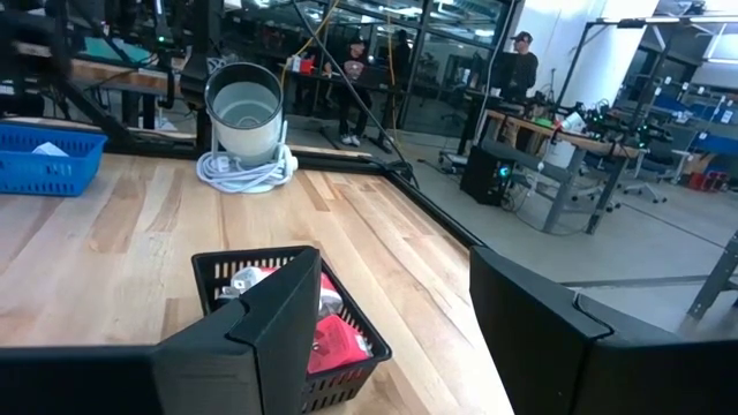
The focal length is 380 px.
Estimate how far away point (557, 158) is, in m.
3.21
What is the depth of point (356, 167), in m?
0.83
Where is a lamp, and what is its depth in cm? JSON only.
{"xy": [255, 166], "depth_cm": 61.9}
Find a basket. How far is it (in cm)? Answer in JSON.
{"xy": [334, 385], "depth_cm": 25.4}
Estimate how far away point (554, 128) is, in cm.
288.6
